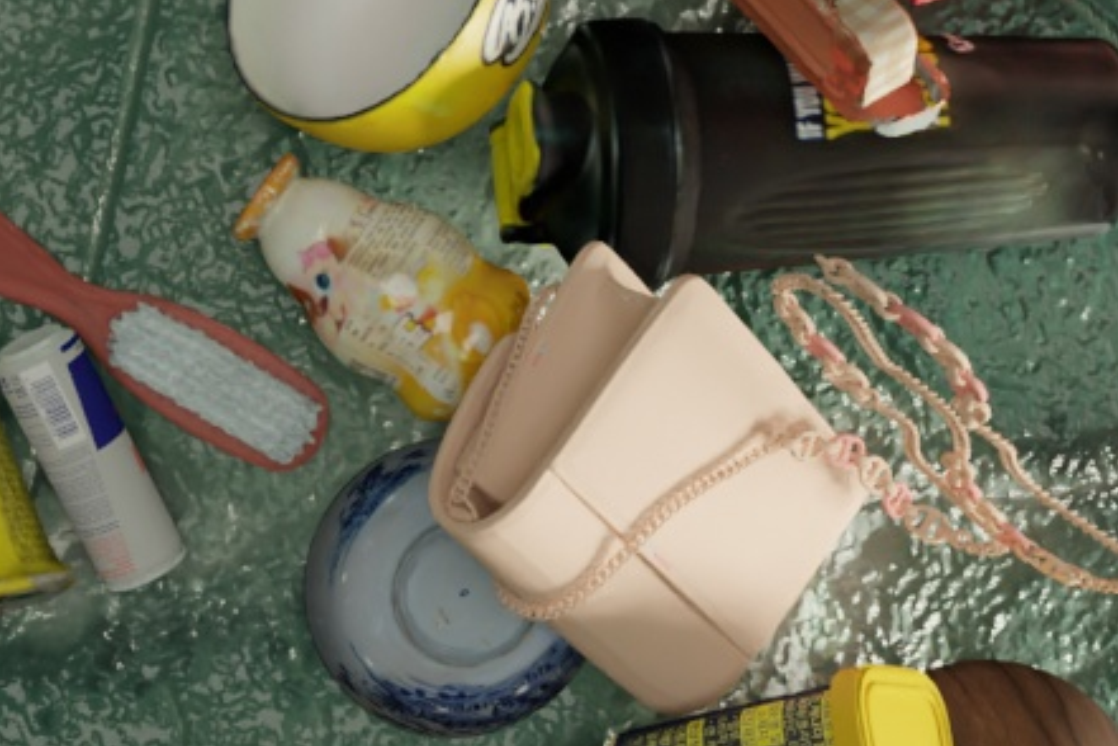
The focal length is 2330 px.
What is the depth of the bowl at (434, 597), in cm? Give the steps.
Edge pixels: (350, 477), (517, 722)
Real size ≈ 10.8 cm
Size in pixels = √((517 - 350)² + (722 - 477)²) = 297 px
Depth = focal length × real size / size in pixels = 2330 × 10.8 / 297 = 84.7 cm
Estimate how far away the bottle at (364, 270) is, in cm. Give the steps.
Edge pixels: (256, 187), (486, 361)
Real size ≈ 10.2 cm
Size in pixels = √((486 - 256)² + (361 - 187)²) = 288 px
Depth = focal length × real size / size in pixels = 2330 × 10.2 / 288 = 82.5 cm
